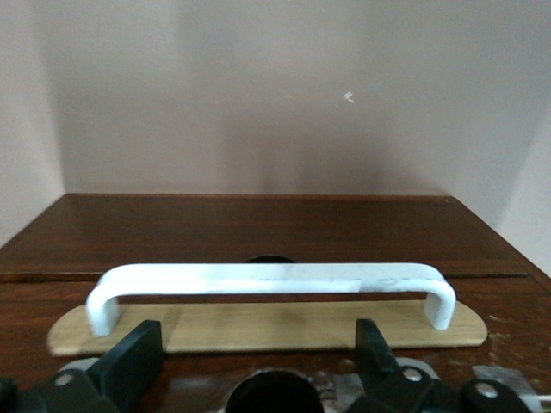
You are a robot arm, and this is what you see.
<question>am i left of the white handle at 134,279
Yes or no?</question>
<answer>no</answer>
